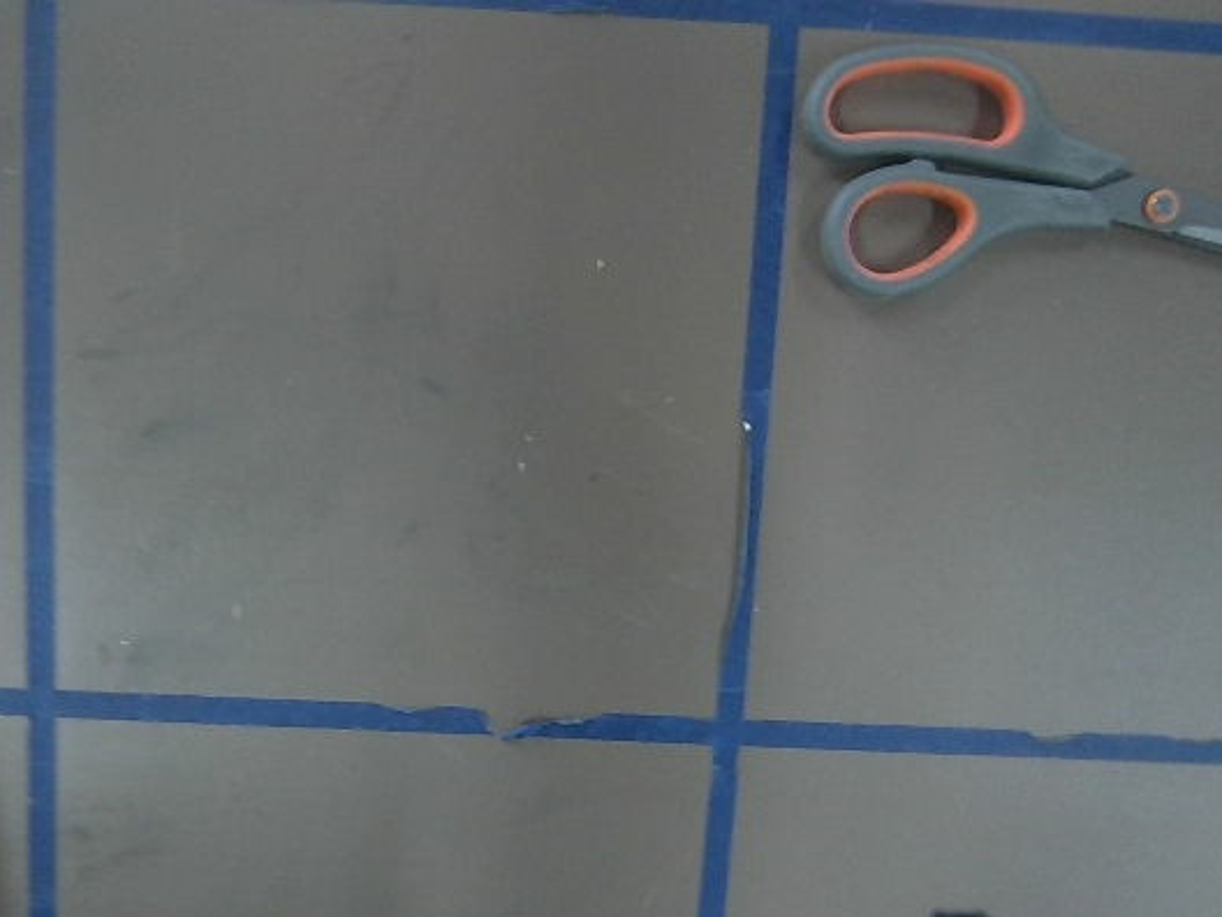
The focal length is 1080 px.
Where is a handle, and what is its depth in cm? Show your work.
Location: (1031, 149)
Opposite edges: (961, 162), (974, 52)
Apparent size = √((974 − 961)² + (162 − 52)²) = 111 px
Physical size ≈ 3.4 cm
Depth = focal length × physical size ÷ apparent size = 1080 × 3.4 ÷ 111 = 33.1 cm
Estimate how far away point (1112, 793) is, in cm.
38.5
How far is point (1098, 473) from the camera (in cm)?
36.8
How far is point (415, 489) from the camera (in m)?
0.362
